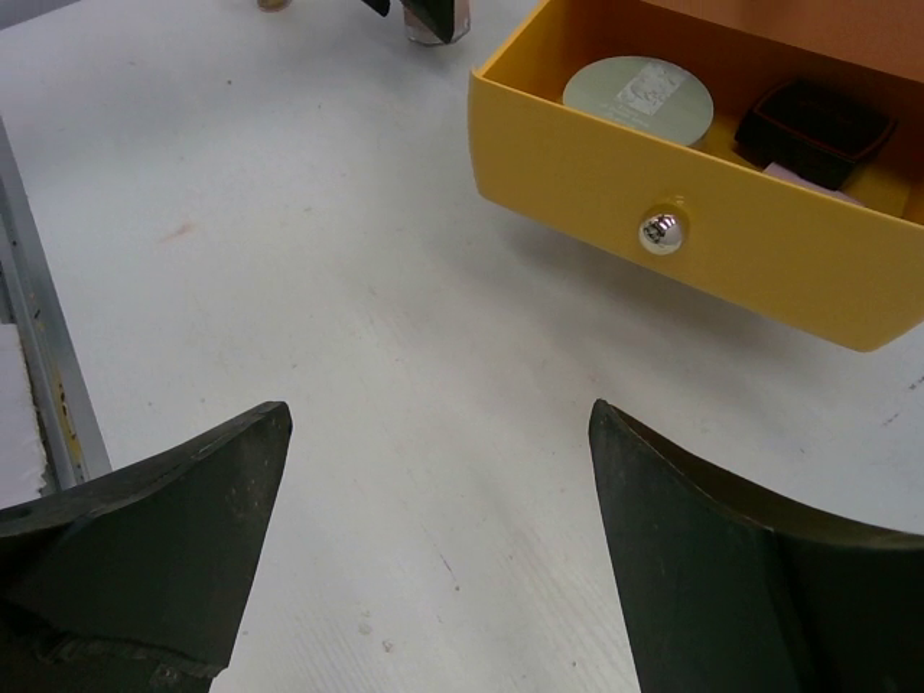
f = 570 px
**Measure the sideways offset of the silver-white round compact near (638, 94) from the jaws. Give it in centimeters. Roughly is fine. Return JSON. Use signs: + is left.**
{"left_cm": -10}

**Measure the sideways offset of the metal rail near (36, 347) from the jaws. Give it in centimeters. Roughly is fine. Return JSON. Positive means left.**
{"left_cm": 32}

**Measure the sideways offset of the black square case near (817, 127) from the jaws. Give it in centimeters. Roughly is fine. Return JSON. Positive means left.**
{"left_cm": -19}

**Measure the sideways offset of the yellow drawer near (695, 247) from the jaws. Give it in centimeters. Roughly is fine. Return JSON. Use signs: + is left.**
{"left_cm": -12}

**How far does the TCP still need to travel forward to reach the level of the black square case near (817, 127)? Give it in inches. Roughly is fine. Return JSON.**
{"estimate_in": 8}

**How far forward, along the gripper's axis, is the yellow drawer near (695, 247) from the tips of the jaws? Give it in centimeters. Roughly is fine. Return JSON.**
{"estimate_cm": 13}

